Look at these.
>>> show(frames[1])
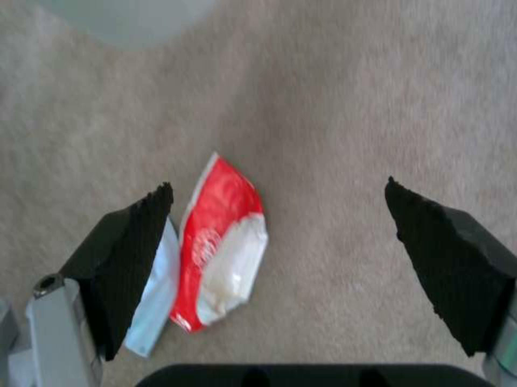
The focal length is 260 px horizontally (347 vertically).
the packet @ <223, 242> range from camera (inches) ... 11
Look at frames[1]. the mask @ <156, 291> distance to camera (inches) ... 11
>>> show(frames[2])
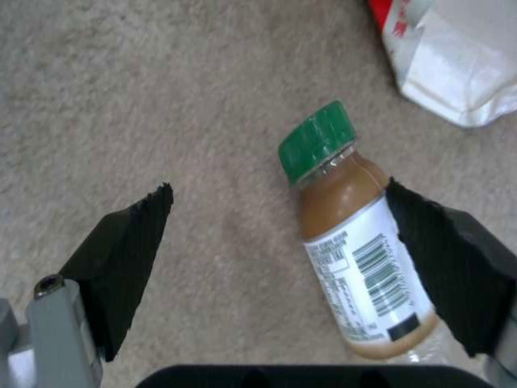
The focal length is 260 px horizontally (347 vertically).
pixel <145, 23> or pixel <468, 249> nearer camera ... pixel <468, 249>
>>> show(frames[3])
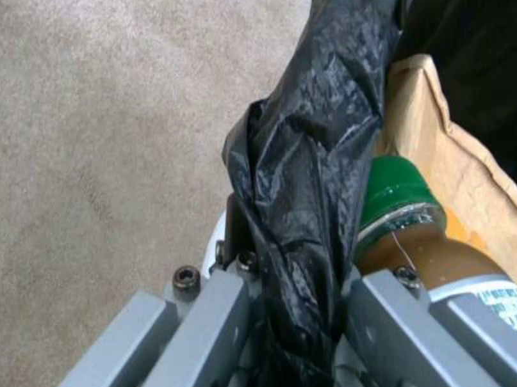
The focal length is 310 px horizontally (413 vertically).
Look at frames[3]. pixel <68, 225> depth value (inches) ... 17
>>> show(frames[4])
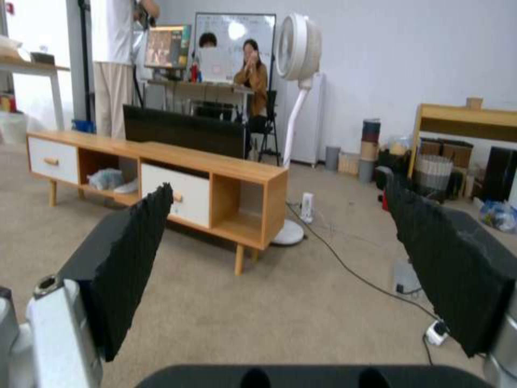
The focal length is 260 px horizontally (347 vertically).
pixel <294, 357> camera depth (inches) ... 35
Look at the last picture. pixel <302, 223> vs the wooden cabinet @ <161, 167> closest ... wooden cabinet @ <161, 167>
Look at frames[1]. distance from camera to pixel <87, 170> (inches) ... 15
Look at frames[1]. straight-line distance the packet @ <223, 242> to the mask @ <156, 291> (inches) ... 3
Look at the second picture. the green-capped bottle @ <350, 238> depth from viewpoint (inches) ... 5
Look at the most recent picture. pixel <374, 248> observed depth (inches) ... 66
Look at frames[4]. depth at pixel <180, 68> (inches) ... 110
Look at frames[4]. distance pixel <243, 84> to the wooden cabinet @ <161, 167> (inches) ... 76
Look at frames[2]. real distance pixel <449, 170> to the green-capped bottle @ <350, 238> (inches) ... 4
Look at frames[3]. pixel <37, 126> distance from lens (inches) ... 18
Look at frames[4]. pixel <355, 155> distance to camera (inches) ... 150
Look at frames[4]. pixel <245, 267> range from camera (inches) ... 54
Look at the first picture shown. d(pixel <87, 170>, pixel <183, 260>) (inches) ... 8
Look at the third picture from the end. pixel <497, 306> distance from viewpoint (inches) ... 3
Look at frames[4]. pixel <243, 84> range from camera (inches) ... 122
